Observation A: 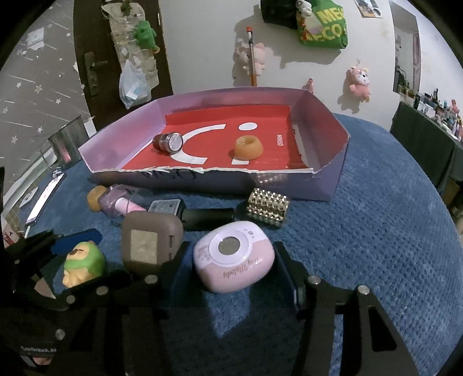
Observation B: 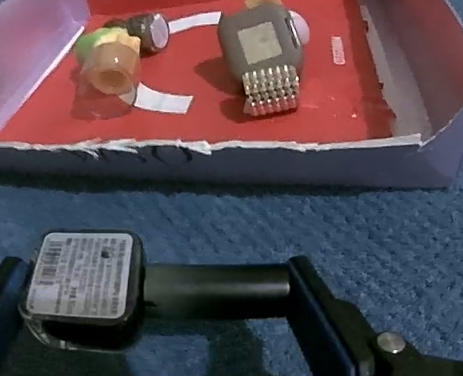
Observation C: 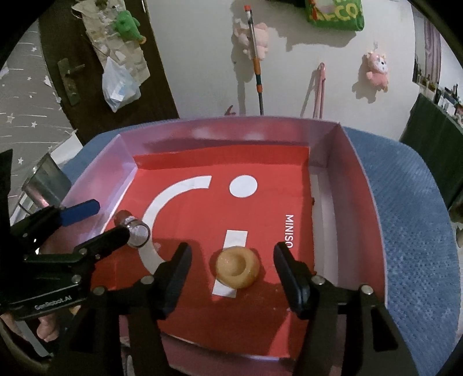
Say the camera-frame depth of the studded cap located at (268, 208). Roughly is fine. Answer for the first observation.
Maybe 13 cm.
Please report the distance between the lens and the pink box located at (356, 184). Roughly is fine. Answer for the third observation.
That's 12 cm.
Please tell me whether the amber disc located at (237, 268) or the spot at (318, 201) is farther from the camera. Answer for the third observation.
My answer is the spot at (318, 201).
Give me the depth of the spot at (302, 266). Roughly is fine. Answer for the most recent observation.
Depth: 9 cm.
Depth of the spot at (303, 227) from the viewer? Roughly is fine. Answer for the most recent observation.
That's 16 cm.
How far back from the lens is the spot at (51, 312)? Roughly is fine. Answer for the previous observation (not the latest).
Around 9 cm.
